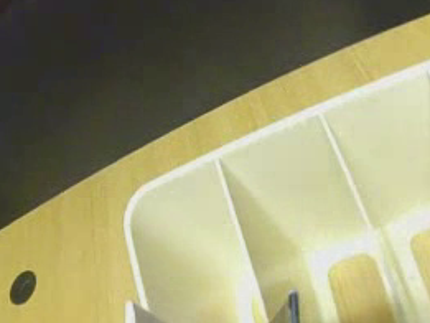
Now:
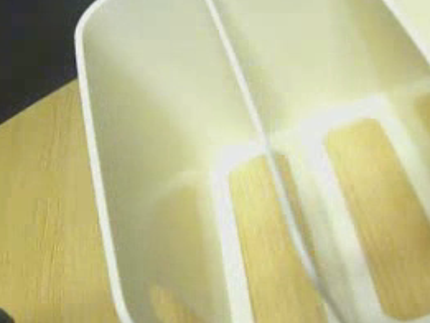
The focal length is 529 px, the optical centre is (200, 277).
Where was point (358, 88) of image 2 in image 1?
[359, 227]
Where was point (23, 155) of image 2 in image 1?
[68, 242]
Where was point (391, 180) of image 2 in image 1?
[378, 314]
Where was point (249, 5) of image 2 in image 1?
[264, 183]
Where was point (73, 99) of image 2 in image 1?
[108, 194]
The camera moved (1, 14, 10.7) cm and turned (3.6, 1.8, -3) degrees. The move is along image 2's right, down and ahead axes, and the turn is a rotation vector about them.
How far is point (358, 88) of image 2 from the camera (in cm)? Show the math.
Match in image 1: (359, 227)
Lens distortion: too large to triangulate
Estimated depth ≈ 33.4 cm
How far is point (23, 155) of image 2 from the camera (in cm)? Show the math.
Match in image 1: (68, 242)
Lens distortion: too large to triangulate
Estimated depth ≈ 54.4 cm
